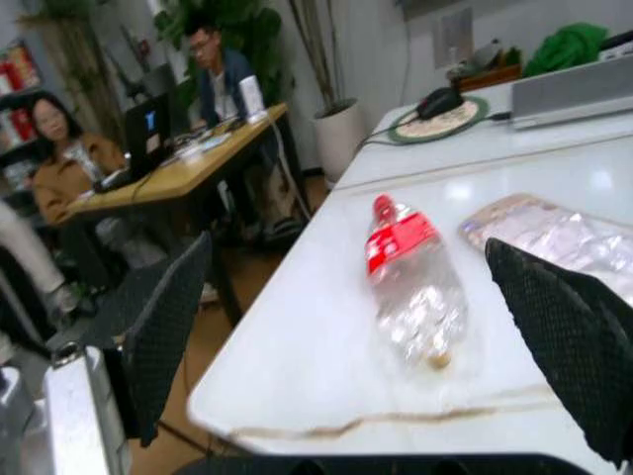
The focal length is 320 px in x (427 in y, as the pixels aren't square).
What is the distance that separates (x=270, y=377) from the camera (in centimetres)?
34.0

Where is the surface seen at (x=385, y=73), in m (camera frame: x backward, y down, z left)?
(-2.498, -0.960, -0.560)

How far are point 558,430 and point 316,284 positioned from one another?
27.5 cm

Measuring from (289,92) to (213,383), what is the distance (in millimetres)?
2868

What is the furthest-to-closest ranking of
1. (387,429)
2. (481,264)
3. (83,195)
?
1. (83,195)
2. (481,264)
3. (387,429)

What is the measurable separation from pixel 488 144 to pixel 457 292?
33.6 centimetres

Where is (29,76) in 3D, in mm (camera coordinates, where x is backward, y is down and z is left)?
(-2441, -924, 2190)

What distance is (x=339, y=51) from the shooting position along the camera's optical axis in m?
2.542

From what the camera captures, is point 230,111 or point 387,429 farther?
point 230,111

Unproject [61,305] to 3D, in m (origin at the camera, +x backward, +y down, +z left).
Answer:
(-2.238, 0.362, 1.783)

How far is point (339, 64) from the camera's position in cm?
250.0

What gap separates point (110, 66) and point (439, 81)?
299.7cm

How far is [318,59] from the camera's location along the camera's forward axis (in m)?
2.400

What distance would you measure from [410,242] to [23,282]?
2.901 metres

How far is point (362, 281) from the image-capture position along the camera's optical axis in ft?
1.329

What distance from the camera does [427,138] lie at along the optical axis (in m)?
0.665

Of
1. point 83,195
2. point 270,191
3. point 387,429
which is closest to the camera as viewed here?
point 387,429

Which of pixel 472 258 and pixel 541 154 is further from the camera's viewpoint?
pixel 541 154

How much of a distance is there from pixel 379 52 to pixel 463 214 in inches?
90.48

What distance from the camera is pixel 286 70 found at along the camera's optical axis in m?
2.917

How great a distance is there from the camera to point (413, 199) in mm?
506

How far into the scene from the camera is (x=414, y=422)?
0.257 meters
